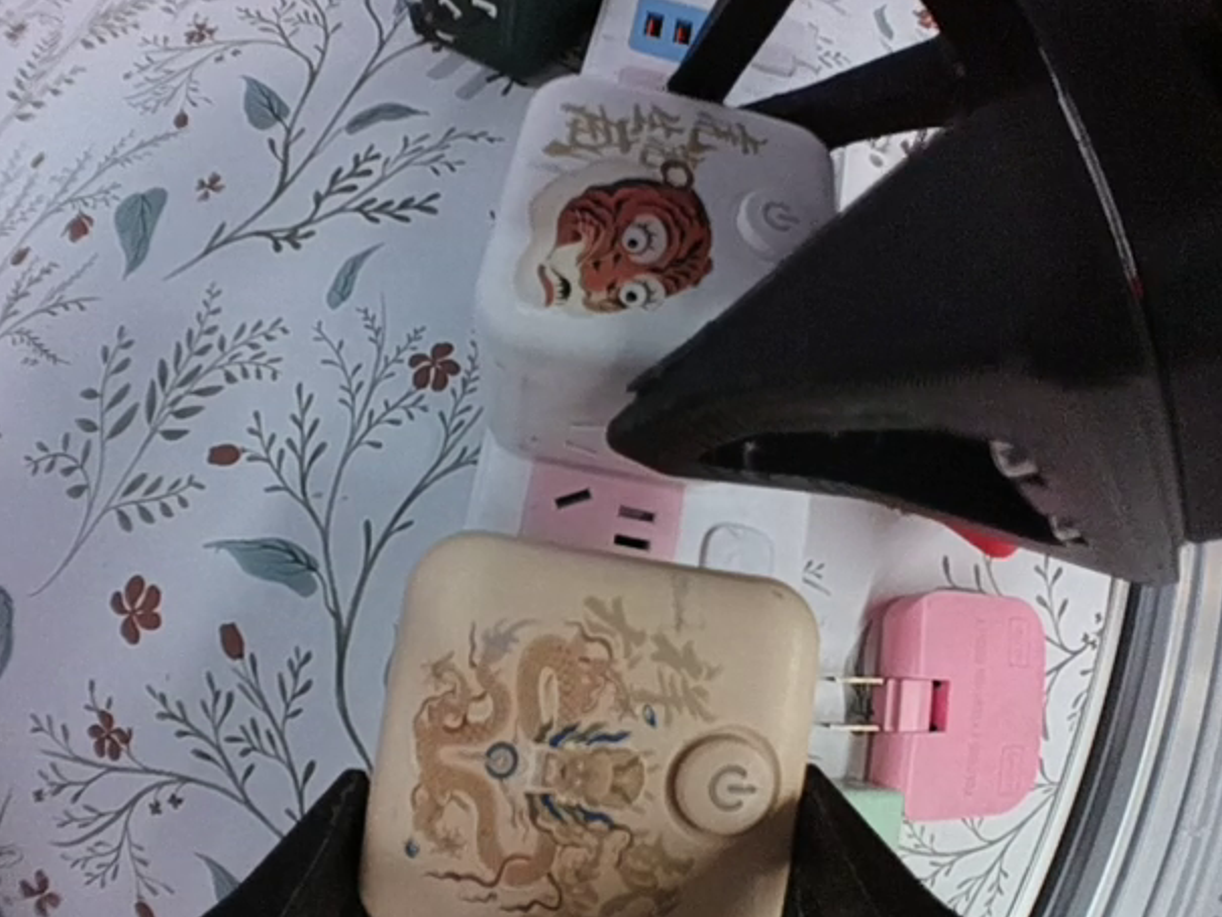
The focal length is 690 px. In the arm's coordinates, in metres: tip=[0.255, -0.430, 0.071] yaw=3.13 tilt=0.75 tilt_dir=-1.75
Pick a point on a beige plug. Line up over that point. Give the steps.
Beige plug: pixel (592, 766)
Going straight down, the gripper lands at: (577, 811)
Gap right in the picture ≈ -0.001 m
Gap up in the picture ≈ 0.010 m
Picture right, in the arm's axes = (cos(yaw), sin(yaw)) = (cos(3.13), sin(3.13)) = (-1.000, 0.012)
Picture up, in the arm's axes = (-sin(yaw), cos(yaw)) = (-0.012, -1.000)
Move = gap right × picture right + gap up × picture up = -0.001 × (-1.000, 0.012) + 0.010 × (-0.012, -1.000) = (0.001, -0.010) m
Target = tip + move = (0.255, -0.430) + (0.001, -0.010) = (0.256, -0.440) m
Distance to move = √(0.001² + (-0.010)²) = 0.010 m
Already lined up (within 0.02 m)? 0.010 < 0.02, so yes
